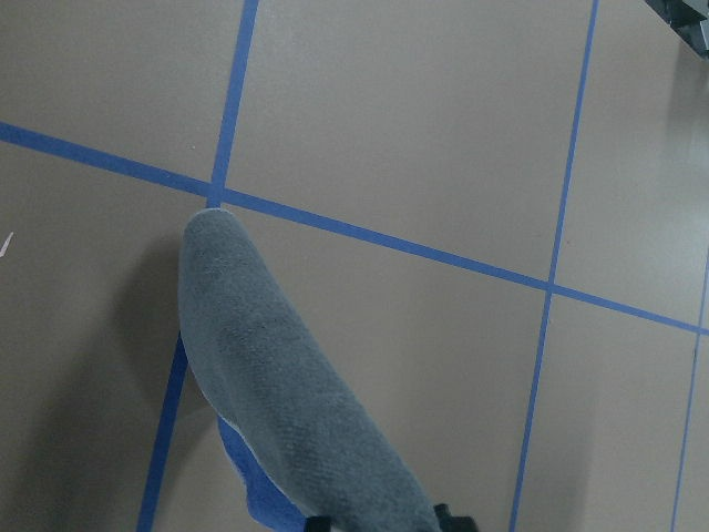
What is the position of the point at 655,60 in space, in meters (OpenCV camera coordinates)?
(0.406, -0.282, 0.693)

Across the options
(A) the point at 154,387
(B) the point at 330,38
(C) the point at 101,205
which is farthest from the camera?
(B) the point at 330,38

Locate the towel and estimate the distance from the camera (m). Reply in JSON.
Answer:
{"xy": [278, 365], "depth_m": 0.219}

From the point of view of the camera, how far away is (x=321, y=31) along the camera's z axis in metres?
0.399

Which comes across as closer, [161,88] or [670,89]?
[161,88]

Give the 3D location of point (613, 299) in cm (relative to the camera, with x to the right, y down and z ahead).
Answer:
(33.1, 3.9, 66.0)

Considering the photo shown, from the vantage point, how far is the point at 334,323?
1.374ft

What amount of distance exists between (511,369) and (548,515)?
0.649 ft

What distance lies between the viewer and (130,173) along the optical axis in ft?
1.070

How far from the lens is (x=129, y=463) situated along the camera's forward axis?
0.334 metres

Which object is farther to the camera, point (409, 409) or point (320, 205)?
point (409, 409)

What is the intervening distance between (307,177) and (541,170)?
0.293 m

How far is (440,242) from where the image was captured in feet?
1.582

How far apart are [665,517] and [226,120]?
0.843 meters

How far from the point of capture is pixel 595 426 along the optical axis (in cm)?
64.9

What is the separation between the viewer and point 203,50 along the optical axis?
348mm

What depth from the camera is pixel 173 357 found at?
347mm

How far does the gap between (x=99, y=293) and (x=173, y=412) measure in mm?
94
